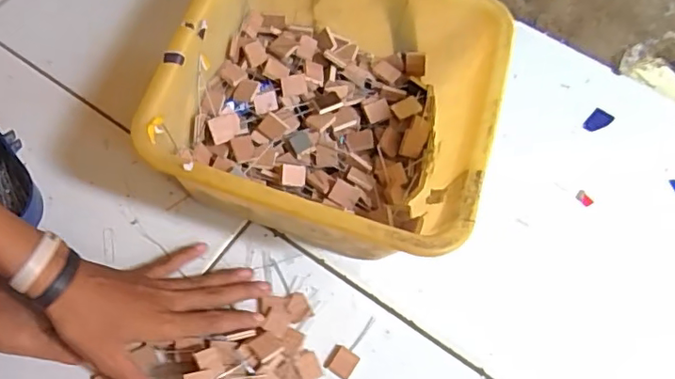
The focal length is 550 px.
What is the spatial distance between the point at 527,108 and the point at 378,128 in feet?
0.594

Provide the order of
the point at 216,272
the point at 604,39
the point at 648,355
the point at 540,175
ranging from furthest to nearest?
the point at 604,39 → the point at 540,175 → the point at 648,355 → the point at 216,272

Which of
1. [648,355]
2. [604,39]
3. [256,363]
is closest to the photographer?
[256,363]

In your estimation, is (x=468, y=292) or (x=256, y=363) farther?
(x=468, y=292)

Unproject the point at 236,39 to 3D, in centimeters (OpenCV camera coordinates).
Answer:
(-10.1, -14.8, 55.1)

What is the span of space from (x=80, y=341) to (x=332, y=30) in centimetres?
38.7

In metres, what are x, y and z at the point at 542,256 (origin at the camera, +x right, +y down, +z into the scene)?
(0.190, 0.066, 0.571)

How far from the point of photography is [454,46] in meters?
0.570

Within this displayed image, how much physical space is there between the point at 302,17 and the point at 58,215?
316mm

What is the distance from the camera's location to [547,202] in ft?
1.973

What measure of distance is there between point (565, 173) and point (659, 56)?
351 mm

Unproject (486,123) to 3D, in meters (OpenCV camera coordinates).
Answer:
(0.113, -0.050, 0.473)

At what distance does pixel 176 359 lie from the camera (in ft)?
1.458

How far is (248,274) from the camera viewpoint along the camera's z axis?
49.3 cm

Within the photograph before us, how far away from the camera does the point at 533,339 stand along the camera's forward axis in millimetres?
530

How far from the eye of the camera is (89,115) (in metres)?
0.552

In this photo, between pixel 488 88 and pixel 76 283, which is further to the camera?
pixel 488 88

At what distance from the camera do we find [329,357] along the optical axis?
47.9 centimetres

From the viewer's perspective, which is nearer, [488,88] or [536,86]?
[488,88]

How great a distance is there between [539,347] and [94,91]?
20.38 inches

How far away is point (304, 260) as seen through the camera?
52.1cm

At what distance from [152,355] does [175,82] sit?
0.233 metres

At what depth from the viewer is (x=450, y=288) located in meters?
0.539
